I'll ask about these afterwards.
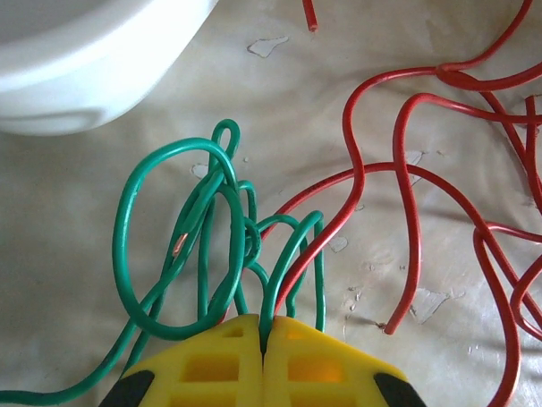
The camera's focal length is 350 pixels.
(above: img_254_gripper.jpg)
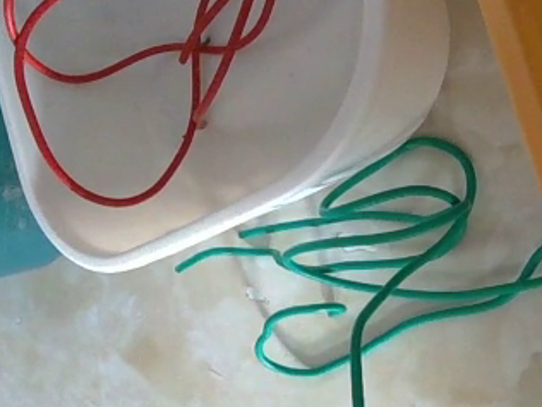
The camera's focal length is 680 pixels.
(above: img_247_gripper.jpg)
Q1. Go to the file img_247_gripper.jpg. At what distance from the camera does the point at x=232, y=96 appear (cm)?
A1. 26.9 cm

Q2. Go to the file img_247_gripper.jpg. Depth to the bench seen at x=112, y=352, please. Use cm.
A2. 33.4 cm

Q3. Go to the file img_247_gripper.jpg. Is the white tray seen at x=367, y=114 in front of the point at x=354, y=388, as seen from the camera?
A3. yes

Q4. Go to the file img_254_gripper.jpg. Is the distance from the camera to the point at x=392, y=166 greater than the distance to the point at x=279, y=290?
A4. yes

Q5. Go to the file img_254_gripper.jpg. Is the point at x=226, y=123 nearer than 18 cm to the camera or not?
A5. yes

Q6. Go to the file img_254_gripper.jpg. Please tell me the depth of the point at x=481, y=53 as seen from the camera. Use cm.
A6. 15.6 cm

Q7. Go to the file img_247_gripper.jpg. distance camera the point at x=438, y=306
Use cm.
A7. 22.1 cm

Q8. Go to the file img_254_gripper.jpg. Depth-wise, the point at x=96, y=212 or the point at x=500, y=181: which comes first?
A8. the point at x=96, y=212

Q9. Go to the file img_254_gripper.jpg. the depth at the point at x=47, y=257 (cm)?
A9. 10.7 cm

